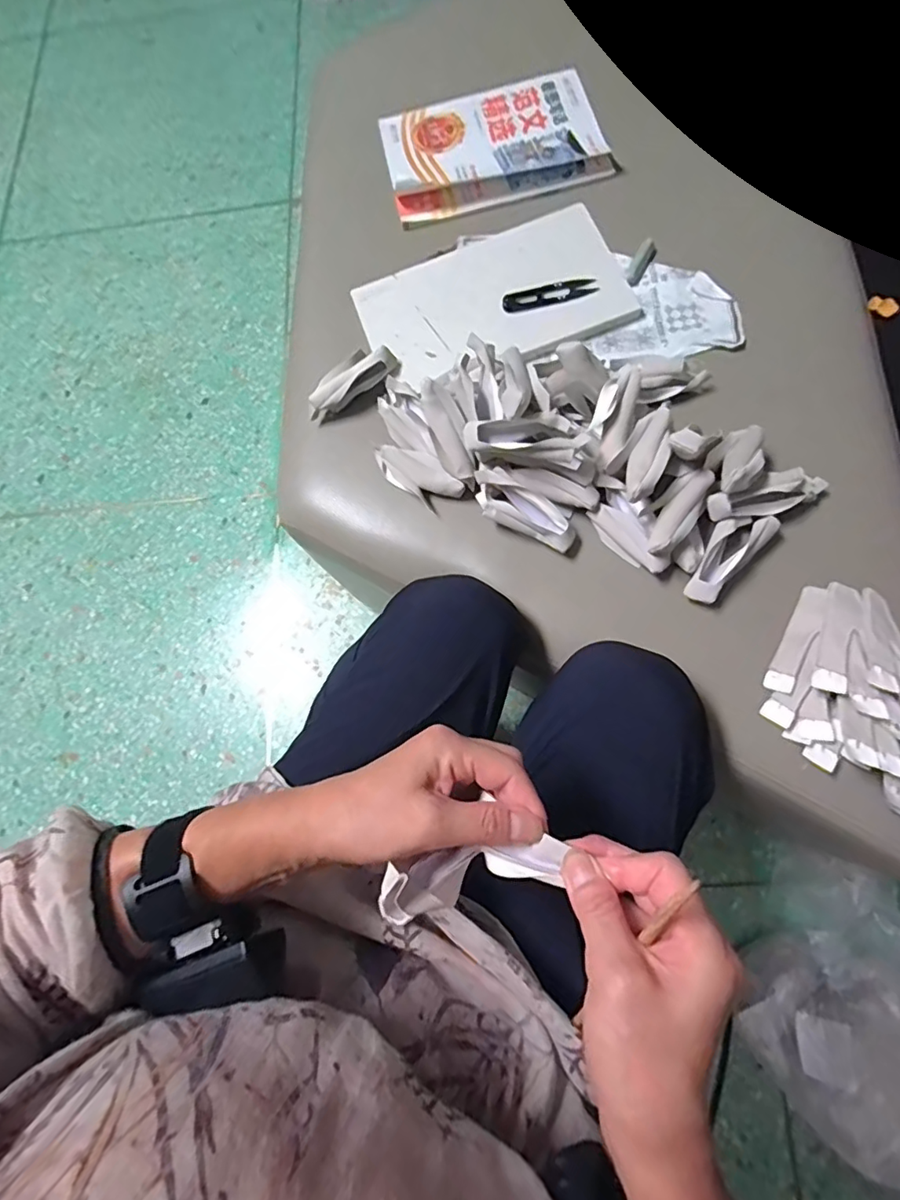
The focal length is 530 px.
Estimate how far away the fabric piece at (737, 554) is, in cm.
48.6
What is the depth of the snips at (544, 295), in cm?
58.7
